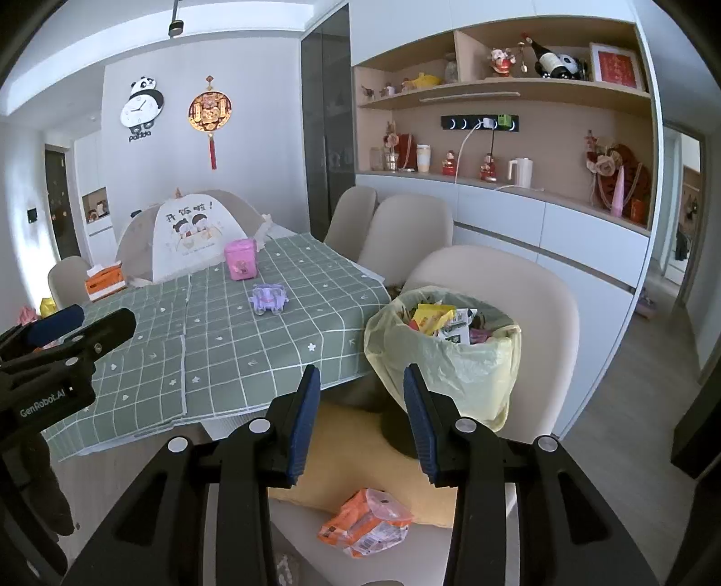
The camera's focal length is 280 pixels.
distance from camera to the yellow cushion located at (x=360, y=452):
47 cm
Euclidean the orange snack wrapper located at (x=364, y=522)–the yellow cushion located at (x=360, y=452):
14 cm
the surface at (x=473, y=360) to the surface at (x=363, y=530) straight line:
36 cm
Euclidean distance the surface at (x=375, y=158) to the pale yellow bag located at (x=446, y=361):
169 cm
point-to-point distance the surface at (x=478, y=334)–the surface at (x=443, y=345):
13 cm
the orange snack wrapper located at (x=364, y=522) z-depth:
37 cm
the surface at (x=479, y=273) observed depth:
51 cm
